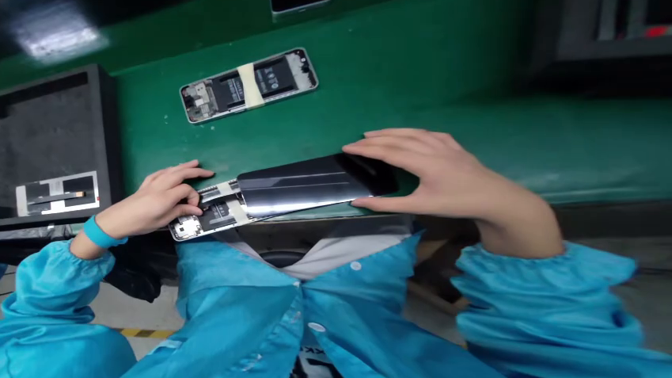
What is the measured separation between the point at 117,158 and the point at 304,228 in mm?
814

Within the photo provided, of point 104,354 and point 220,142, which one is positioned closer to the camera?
point 104,354

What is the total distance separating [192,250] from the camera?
470 millimetres

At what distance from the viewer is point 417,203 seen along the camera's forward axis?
0.31m

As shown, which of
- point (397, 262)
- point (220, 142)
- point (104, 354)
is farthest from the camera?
point (397, 262)

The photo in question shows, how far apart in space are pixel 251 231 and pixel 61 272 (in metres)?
0.81

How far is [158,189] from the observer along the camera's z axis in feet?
0.76

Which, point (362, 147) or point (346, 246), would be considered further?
point (346, 246)

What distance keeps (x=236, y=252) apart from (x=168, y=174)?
0.29m

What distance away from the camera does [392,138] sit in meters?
0.33

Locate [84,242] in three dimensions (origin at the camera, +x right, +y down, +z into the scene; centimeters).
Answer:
(-25.6, 7.4, 18.2)

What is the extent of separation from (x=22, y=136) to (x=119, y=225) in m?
0.32

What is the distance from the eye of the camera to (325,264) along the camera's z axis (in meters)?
0.52

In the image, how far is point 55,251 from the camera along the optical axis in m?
0.16

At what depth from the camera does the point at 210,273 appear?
44.4 centimetres

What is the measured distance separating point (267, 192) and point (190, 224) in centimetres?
108.3

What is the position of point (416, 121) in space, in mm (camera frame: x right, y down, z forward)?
(77, -98, 378)

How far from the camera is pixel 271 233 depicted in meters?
0.99

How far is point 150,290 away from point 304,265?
0.34m

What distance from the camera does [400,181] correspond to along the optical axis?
1.164 ft

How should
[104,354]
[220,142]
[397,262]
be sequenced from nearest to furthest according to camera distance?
1. [104,354]
2. [220,142]
3. [397,262]

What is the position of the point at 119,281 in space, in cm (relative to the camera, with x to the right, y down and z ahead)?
(-37.8, 23.6, 33.8)

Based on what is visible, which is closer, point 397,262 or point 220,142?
point 220,142
